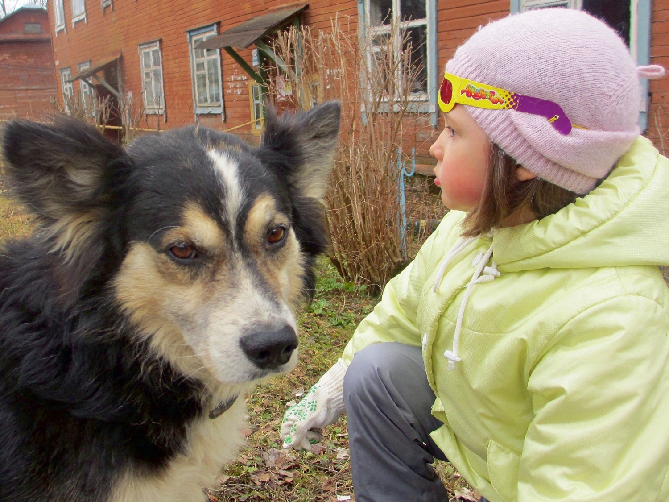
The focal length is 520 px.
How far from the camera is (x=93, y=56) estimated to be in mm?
21000

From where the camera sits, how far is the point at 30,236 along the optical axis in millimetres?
2018

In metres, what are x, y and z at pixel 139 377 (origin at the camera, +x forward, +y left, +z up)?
(1.87, 0.70, -0.45)

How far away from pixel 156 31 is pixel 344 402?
16.8m

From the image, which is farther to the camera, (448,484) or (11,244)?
(448,484)

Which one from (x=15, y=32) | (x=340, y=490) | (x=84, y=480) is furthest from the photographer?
(x=15, y=32)

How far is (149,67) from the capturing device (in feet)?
55.8

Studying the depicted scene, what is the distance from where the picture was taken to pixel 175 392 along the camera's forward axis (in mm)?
1940

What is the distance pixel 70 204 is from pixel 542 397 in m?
1.64

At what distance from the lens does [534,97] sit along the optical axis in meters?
1.50

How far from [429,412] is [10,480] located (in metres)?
1.46

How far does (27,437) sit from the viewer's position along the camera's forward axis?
1706 mm

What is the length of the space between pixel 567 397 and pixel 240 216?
117cm

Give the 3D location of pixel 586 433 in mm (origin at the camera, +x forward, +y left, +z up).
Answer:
(1301, -627, -454)

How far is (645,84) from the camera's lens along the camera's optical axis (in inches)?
210

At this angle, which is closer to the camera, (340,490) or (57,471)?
(57,471)

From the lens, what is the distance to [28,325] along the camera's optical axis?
181 cm

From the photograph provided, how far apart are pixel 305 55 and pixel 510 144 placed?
131 inches

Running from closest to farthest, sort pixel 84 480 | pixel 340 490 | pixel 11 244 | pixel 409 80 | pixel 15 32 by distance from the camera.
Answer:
pixel 84 480
pixel 11 244
pixel 340 490
pixel 409 80
pixel 15 32

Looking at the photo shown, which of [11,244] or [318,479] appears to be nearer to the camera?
[11,244]

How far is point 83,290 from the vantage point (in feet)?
6.00

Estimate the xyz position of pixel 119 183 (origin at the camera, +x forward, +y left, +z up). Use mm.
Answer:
(1873, 772, 243)

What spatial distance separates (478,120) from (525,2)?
19.0 ft
